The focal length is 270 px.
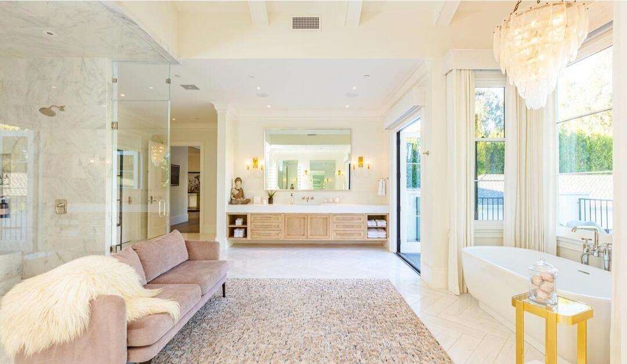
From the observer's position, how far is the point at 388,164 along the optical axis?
5.56 meters

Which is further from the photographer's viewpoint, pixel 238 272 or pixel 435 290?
pixel 238 272

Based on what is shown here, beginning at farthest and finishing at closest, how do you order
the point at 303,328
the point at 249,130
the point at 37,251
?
the point at 249,130
the point at 37,251
the point at 303,328

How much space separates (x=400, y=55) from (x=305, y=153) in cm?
302

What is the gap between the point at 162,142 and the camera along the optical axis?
4.24m

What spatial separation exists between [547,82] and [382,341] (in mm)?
2365

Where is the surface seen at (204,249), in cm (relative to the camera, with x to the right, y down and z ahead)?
(-127, 79, 317)

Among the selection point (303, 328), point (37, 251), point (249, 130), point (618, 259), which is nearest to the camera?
point (618, 259)

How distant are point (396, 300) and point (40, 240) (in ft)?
13.7

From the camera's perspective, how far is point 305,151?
19.9ft

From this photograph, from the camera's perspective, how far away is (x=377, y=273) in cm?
399

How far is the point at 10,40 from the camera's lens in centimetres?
288

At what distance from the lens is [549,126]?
10.2 feet

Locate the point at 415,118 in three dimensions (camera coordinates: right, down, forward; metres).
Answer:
(1.58, -0.98, 4.21)

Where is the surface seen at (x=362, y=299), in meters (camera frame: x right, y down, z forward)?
(0.54, 1.31, 3.01)

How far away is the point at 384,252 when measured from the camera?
5285 millimetres

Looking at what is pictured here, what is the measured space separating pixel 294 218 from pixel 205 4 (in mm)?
3751

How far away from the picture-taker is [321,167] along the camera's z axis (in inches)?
240

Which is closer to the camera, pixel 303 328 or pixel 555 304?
pixel 555 304

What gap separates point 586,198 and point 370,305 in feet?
8.27

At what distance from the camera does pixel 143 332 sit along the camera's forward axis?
164cm

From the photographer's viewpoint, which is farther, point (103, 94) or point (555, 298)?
point (103, 94)

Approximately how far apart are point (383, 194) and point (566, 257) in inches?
120
